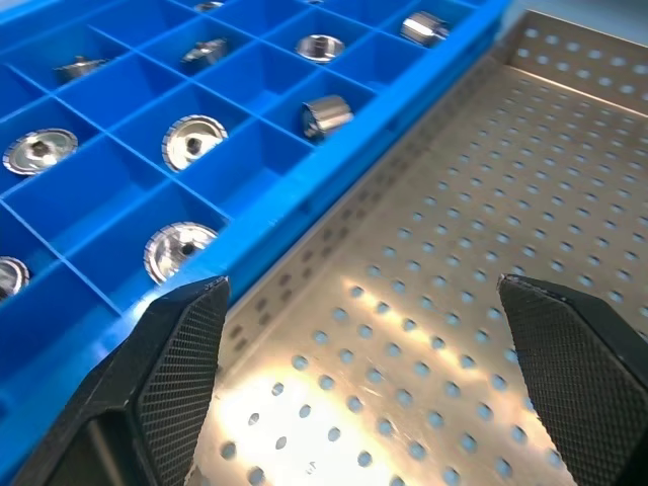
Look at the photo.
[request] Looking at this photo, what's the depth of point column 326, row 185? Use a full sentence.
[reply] Point column 326, row 185 appears at a camera distance of 192 mm.
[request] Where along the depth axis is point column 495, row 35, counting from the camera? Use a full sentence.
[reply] The range from the camera to point column 495, row 35 is 302 mm.
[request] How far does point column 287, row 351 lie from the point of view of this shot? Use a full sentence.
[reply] The picture puts point column 287, row 351 at a depth of 198 mm.
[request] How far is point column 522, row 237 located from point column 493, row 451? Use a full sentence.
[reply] As the crow flies, point column 522, row 237 to point column 493, row 451 is 125 mm.
